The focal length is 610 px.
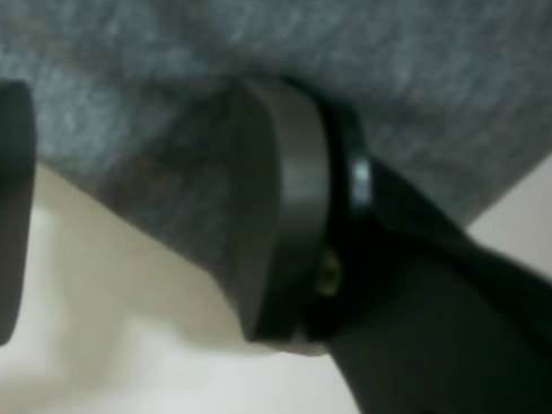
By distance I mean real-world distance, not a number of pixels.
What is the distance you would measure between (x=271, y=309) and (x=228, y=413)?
8.3cm

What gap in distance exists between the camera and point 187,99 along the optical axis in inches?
4.97

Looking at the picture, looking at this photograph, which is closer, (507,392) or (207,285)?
(507,392)

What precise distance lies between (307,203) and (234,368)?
8.9 centimetres

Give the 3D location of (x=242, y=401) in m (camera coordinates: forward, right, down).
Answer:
(0.164, -0.010, 0.050)

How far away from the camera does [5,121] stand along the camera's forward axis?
0.091 metres

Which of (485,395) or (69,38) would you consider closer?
(485,395)

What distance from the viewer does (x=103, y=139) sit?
12.8 centimetres

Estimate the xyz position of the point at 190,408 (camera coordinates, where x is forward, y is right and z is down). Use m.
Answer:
(0.164, -0.023, 0.053)

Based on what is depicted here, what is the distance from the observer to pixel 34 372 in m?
0.161

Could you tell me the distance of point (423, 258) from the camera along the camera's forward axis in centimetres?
7.8

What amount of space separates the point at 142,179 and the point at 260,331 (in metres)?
0.051

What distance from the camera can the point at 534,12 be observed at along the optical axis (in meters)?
0.124

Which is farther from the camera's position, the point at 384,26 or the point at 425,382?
the point at 384,26

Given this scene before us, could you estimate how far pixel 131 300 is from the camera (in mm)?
155

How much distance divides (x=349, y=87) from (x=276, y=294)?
0.053m

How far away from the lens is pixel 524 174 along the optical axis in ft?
0.478

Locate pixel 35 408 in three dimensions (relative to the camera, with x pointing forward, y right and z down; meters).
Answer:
(0.164, -0.066, 0.056)

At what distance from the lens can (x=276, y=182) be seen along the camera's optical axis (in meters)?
0.087

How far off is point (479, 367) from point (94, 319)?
0.109 metres

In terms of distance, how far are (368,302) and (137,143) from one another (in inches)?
2.49
